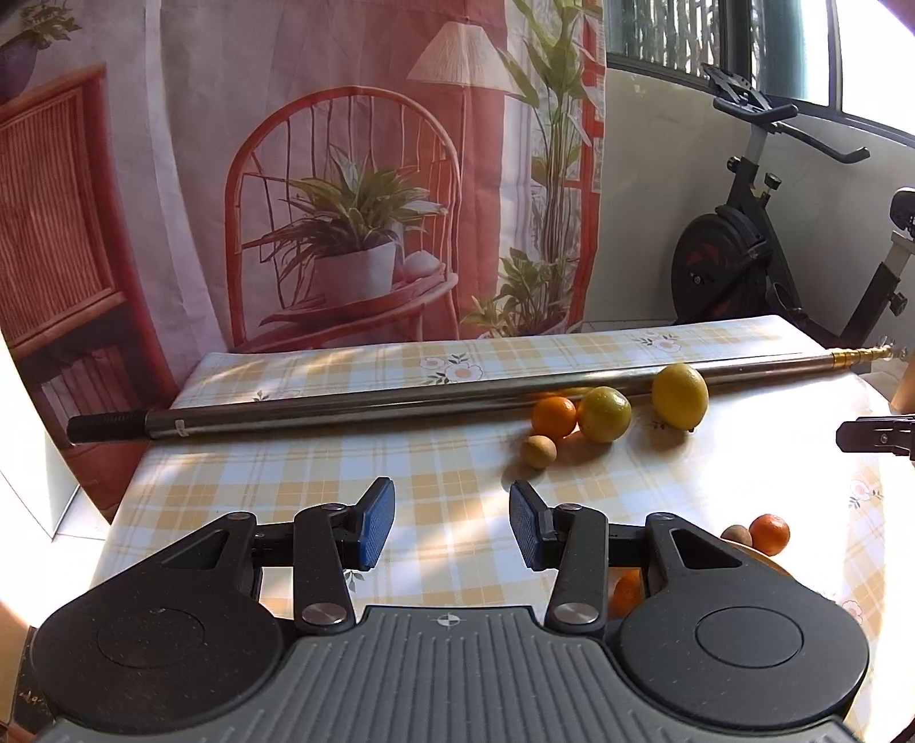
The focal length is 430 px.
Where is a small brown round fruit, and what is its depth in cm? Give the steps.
Pixel: (538, 452)
Edge pixels: (522, 443), (554, 461)
Size in the image = √((554 - 522)² + (461 - 443)²) = 37 px
Actual size ≈ 2.8 cm
Depth = focal length × actual size / size in the image = 430 × 2.8 / 37 = 32.5 cm
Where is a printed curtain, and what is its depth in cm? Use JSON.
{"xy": [343, 172], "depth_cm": 53.7}
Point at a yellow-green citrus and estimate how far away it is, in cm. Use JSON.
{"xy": [605, 413], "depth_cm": 33.0}
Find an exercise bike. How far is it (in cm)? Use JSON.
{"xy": [755, 252], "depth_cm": 94.9}
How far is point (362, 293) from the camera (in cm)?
64.9
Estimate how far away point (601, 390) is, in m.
0.340
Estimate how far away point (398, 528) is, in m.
0.283
